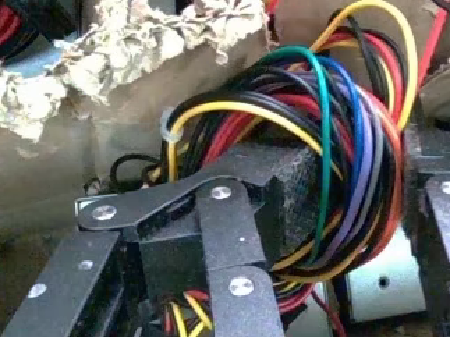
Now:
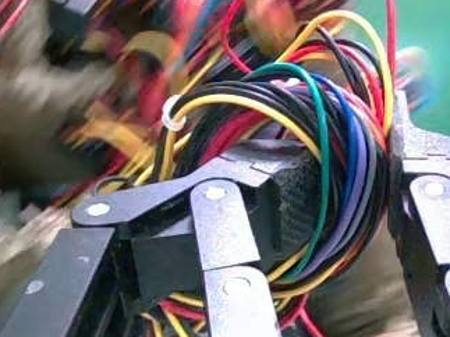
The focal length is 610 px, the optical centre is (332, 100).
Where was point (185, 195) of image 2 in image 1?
on the gripper
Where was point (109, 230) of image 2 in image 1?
on the gripper
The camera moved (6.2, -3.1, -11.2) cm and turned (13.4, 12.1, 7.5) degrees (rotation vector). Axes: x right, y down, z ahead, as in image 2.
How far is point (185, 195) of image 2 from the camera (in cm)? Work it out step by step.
Match in image 1: it moves with the camera, so can't triangulate
Estimated depth ≈ 11.6 cm
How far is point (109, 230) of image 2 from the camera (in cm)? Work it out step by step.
Match in image 1: it moves with the camera, so can't triangulate
Estimated depth ≈ 10.3 cm
